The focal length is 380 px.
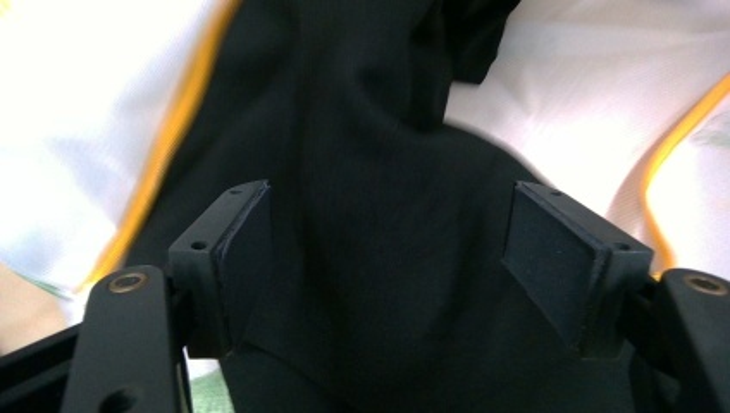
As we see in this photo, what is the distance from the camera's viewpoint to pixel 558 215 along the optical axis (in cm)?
8.4

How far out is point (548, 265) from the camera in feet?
0.282

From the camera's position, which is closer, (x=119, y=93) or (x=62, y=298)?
(x=62, y=298)

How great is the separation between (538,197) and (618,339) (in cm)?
3.6

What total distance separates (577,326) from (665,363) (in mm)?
17

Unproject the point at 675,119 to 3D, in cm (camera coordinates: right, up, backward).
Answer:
(15.0, 4.2, -17.9)

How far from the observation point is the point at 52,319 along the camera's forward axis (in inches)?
6.02

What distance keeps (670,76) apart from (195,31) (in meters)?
0.249

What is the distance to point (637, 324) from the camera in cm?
6.8

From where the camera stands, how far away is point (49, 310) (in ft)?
0.510

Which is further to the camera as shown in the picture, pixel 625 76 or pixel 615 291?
pixel 625 76

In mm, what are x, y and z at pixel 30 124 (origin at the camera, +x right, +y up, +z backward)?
(-169, 41, -187)

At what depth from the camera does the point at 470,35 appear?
202 mm

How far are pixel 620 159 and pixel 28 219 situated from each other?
276 millimetres

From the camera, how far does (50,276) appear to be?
163 mm

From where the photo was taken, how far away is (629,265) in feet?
0.229

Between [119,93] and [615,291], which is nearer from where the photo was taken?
[615,291]
